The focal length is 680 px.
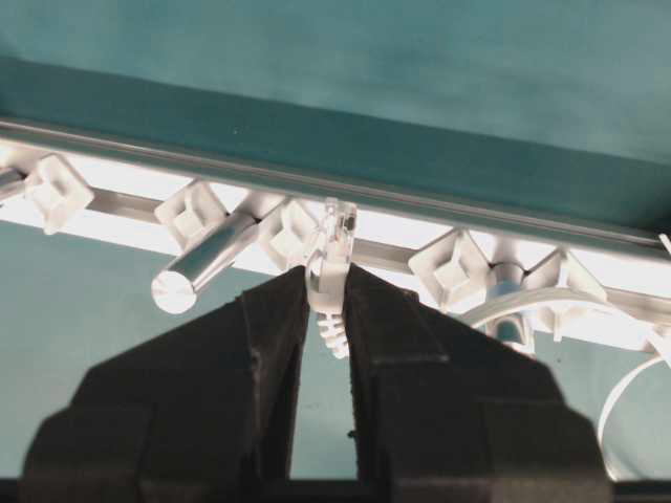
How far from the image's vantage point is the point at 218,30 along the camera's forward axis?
230mm

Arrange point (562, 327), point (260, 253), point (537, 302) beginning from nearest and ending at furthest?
point (537, 302) < point (562, 327) < point (260, 253)

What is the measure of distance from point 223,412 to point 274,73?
0.570ft

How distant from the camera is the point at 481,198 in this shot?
0.747 feet

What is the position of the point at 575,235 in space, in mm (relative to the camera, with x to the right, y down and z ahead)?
(73, -8, 205)

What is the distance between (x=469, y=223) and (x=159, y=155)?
0.11 m

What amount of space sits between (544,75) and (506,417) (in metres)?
0.16

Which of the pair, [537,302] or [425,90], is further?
[425,90]

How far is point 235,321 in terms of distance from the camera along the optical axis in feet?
0.34

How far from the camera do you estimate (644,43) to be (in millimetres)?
201

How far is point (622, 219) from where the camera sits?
8.63 inches

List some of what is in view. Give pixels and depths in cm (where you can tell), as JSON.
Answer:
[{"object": "pale plug", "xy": [333, 244], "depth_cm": 15.5}, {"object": "post", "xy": [204, 263], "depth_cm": 17.9}, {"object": "white cable", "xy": [545, 302]}]

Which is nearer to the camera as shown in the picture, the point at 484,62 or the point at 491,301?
the point at 491,301

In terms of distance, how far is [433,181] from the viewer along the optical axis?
0.23m

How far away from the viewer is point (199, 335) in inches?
3.84

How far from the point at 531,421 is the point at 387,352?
0.02m

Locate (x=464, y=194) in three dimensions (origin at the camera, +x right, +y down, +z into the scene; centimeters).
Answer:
(4.5, -2.2, 22.8)

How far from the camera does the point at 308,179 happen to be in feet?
0.74
